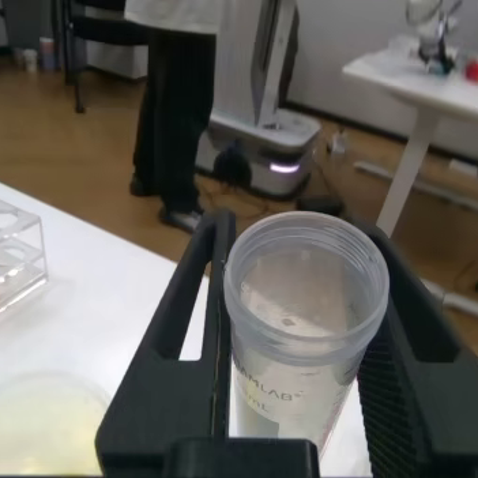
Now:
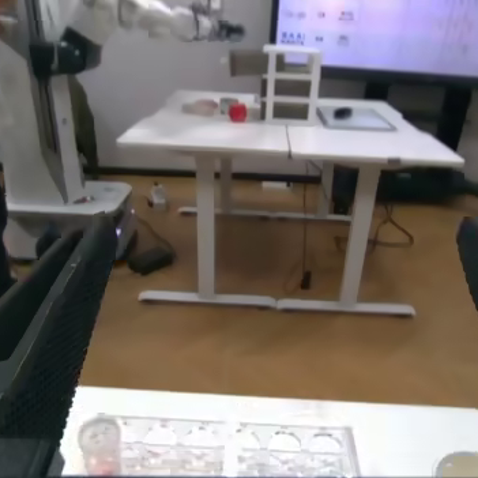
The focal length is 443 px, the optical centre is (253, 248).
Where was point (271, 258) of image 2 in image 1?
[446, 245]
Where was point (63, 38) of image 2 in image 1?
out of view
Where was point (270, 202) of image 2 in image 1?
[455, 184]
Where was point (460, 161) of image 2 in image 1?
out of view
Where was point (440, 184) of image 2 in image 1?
out of view
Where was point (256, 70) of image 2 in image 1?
out of view
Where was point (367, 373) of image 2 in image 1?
out of view
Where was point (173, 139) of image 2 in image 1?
[402, 83]
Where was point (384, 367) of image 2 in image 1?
out of view
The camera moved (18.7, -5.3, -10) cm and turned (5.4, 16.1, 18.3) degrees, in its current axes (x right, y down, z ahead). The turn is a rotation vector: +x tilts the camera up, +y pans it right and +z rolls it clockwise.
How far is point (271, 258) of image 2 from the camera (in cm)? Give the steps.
Same point in image 1: (446, 245)
Lens distortion: small
With the camera's turn undone = (446, 245) rotated by (-5.4, -16.1, -18.3) degrees = (309, 248)
Parallax in x = 309 - 271 = 38 px
Pixels from centre = 309 - 253 = 56 px
Depth = (focal length * move right - pixels from centre * move ahead) / parallax = (443 * 18.7 - 56 * (-10)) / 38 = (8284.1 - (-560)) / 38 = 8844.1 / 38 = 232.7 cm
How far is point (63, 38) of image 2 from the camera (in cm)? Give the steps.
Same point in image 1: out of view, so can't triangulate
Estimated depth ≈ 176.9 cm
